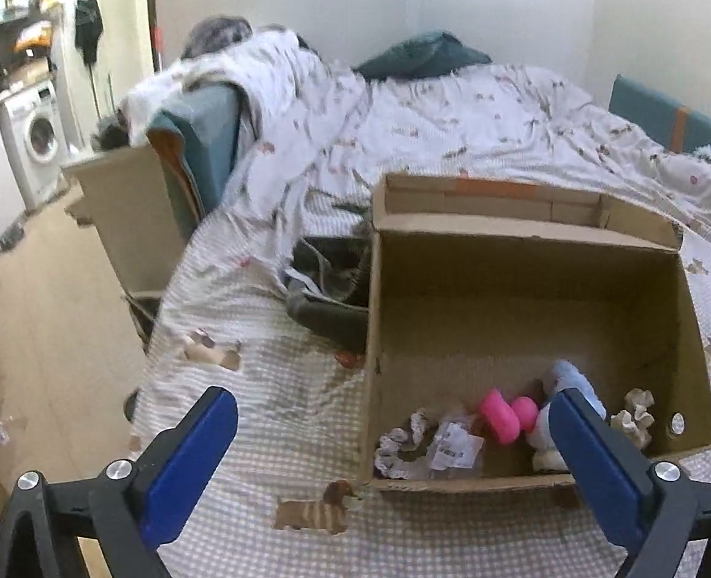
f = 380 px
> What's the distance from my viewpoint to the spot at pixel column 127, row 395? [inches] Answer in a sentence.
The z-distance from the camera to the spot at pixel column 127, row 395 is 37.1in.
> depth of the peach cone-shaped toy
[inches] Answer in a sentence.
No peach cone-shaped toy in view, so I can't say.
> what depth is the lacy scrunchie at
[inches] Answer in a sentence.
The estimated depth of the lacy scrunchie from the camera is 11.4in.
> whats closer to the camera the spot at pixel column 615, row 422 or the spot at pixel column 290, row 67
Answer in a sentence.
In the comparison between the spot at pixel column 615, row 422 and the spot at pixel column 290, row 67, the closer to the camera is the spot at pixel column 615, row 422.
